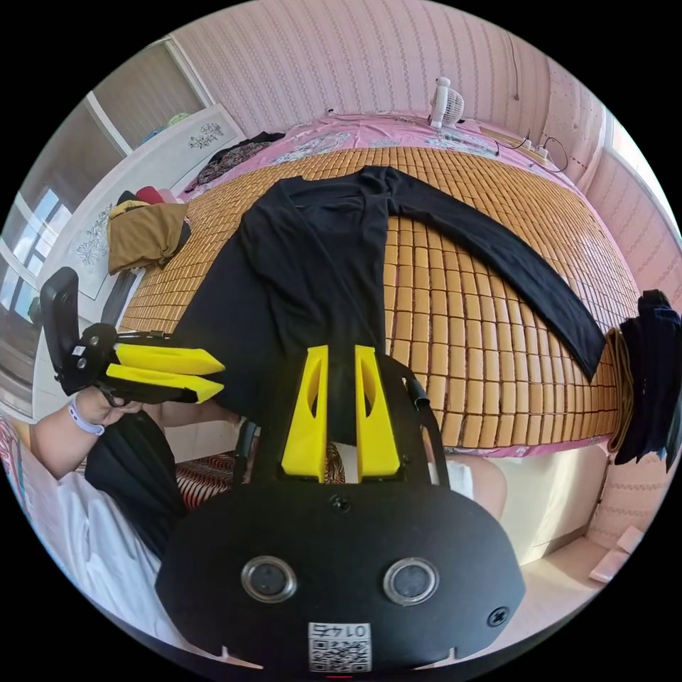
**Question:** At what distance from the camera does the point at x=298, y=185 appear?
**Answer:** 401 mm.

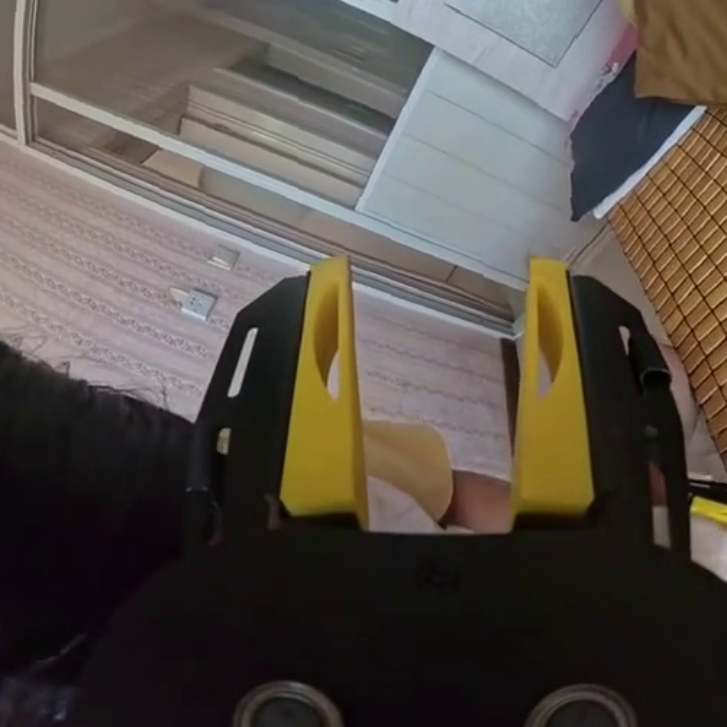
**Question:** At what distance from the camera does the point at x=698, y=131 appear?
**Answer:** 387 mm.

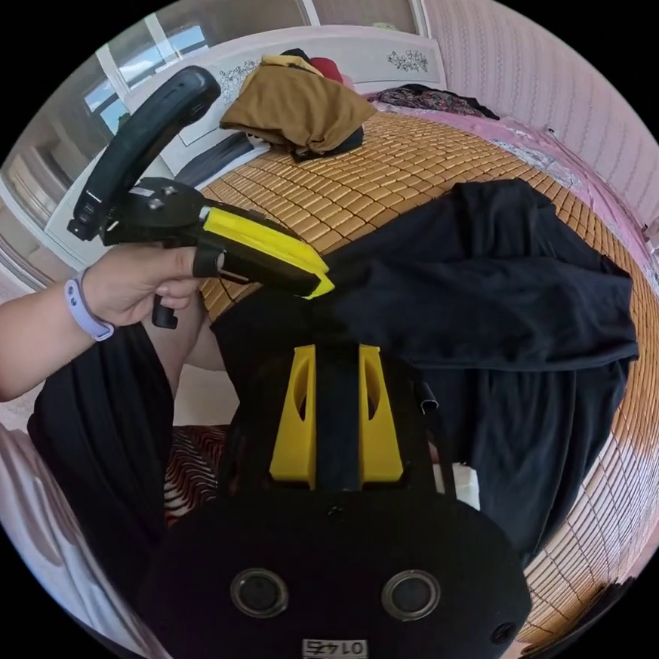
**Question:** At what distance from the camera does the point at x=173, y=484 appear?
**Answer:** 175 mm.

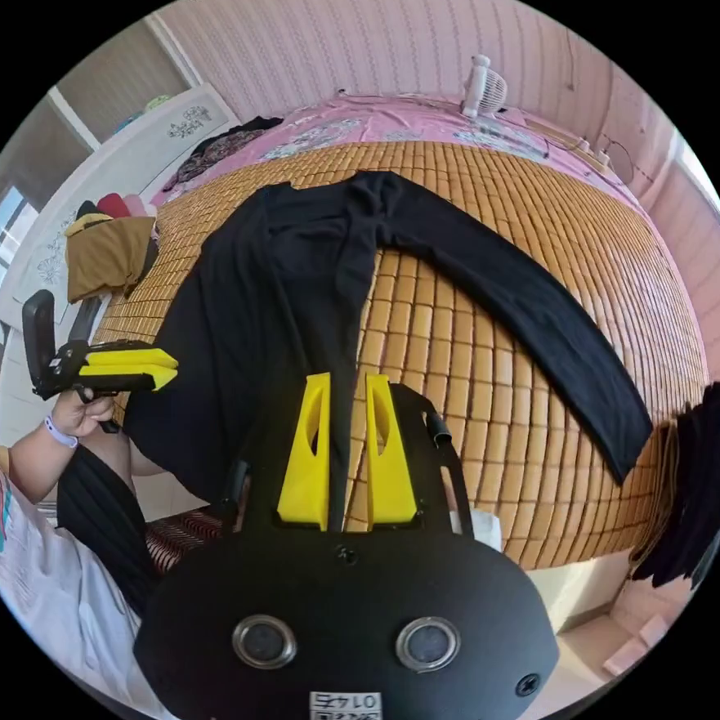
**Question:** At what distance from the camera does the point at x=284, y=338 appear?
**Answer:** 248 mm.

